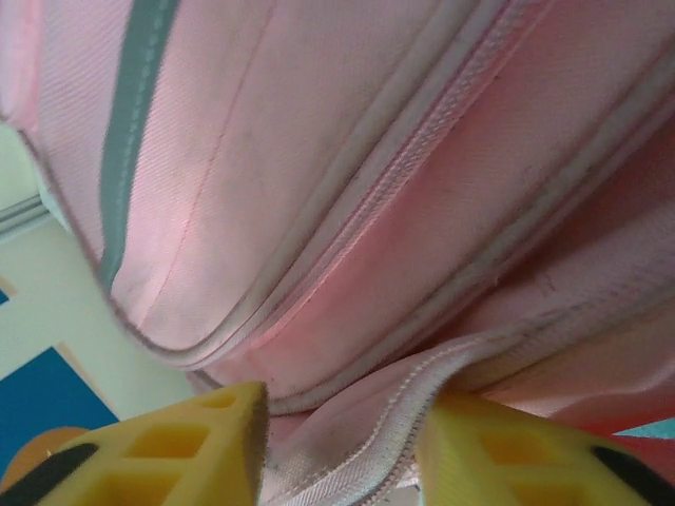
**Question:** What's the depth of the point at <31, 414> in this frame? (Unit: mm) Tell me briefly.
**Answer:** In camera coordinates, the point at <31, 414> has a depth of 656 mm.

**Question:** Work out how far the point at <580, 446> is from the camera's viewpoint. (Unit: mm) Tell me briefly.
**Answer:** In camera coordinates, the point at <580, 446> has a depth of 63 mm.

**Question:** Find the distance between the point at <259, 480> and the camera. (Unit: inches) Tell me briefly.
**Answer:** The distance between the lens and the point at <259, 480> is 3.5 in.

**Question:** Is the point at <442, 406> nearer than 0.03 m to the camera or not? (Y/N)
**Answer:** N

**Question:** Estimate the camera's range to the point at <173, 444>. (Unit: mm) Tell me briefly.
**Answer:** Along the camera's viewing axis, the point at <173, 444> is 72 mm out.

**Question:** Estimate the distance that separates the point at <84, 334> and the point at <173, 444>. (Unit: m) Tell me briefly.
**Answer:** The point at <84, 334> and the point at <173, 444> sit about 0.794 m from each other.

